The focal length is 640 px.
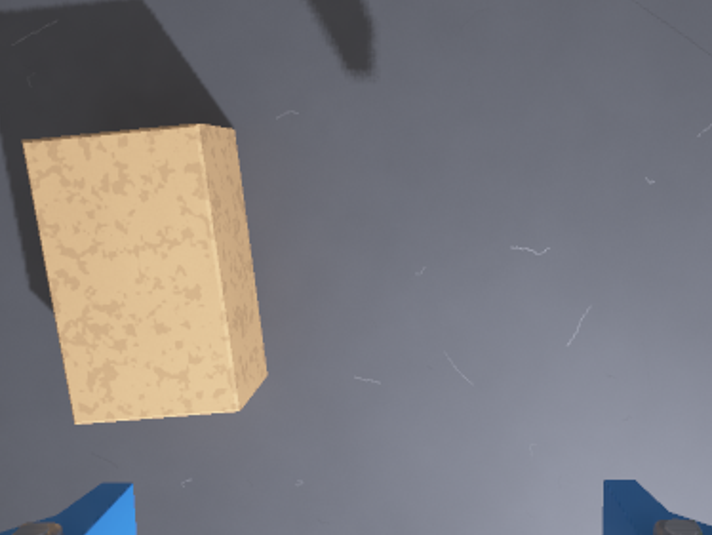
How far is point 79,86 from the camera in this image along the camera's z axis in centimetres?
19.7

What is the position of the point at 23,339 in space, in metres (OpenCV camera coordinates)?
(-0.104, 0.023, 0.213)

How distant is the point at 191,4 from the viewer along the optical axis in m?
0.190

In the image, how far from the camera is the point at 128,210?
0.169 m

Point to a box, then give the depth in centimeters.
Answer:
(149, 271), 17.1 centimeters

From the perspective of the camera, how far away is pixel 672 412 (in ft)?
0.629

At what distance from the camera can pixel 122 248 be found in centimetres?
17.1

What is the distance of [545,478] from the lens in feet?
0.656

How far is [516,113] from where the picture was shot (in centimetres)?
18.3

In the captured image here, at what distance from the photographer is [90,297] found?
17.4 centimetres

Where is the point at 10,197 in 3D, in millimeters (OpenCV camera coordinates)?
(-104, -21, 205)
